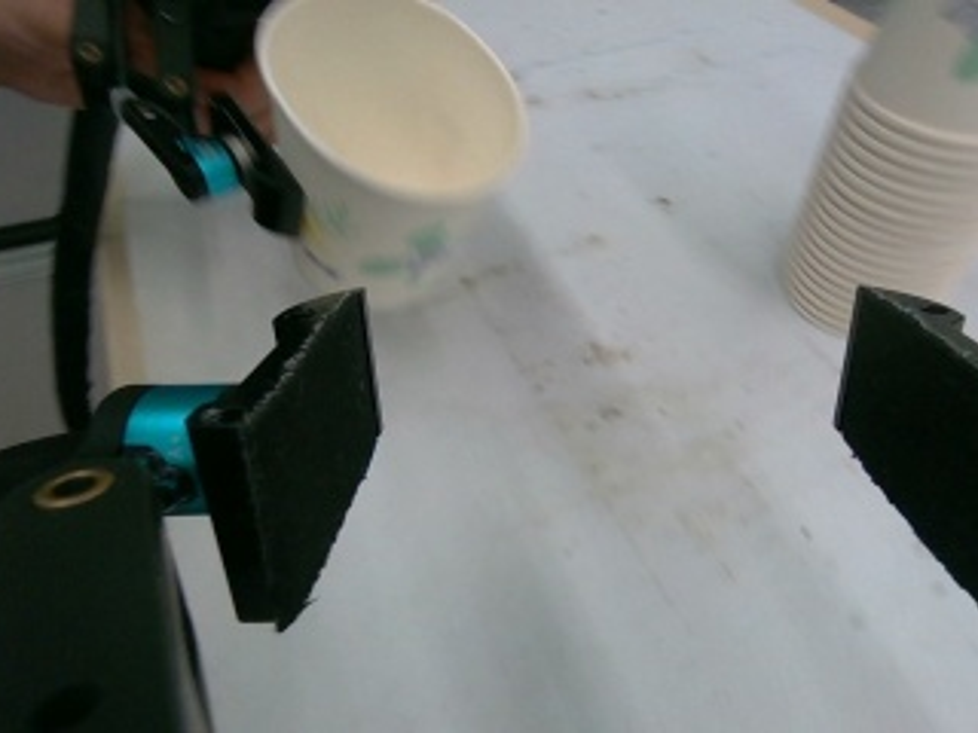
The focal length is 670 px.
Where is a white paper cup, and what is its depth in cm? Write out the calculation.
Pixel: (395, 99)
Edges: (288, 163), (525, 116)
Size in pixels = √((525 - 288)² + (163 - 116)²) = 242 px
Real size ≈ 8.3 cm
Depth = focal length · real size / size in pixels = 670 · 8.3 / 242 = 23.0 cm
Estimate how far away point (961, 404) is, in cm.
8.2
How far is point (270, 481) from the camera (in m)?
0.075
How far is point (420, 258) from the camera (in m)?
0.245
